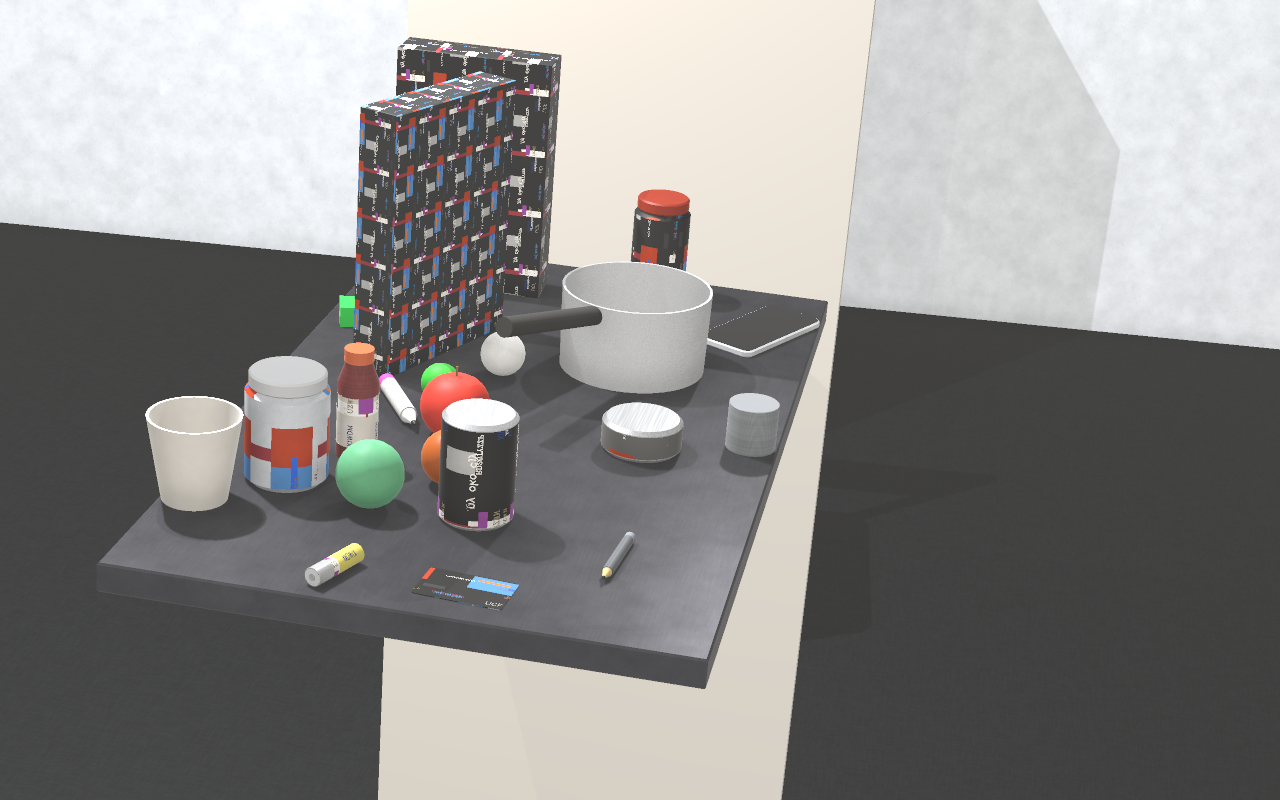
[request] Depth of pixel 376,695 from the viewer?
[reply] It's about 3.71 m away.
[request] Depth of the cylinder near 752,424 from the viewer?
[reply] It's about 2.39 m away.
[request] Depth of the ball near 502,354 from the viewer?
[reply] It's about 2.52 m away.
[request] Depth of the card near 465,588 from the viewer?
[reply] It's about 2.08 m away.
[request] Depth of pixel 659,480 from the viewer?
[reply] It's about 2.33 m away.
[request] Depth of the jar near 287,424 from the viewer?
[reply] It's about 2.20 m away.
